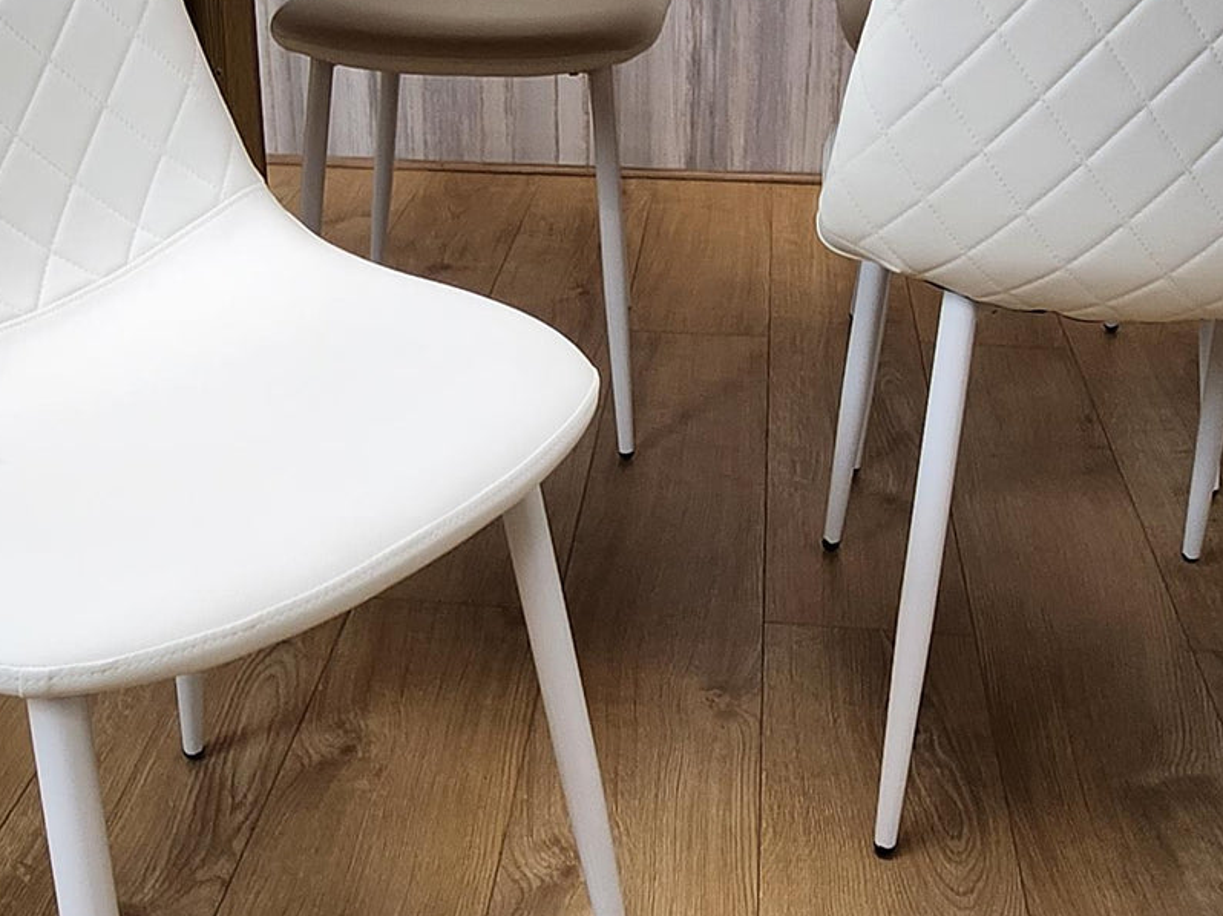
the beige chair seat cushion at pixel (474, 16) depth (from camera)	2.50 m
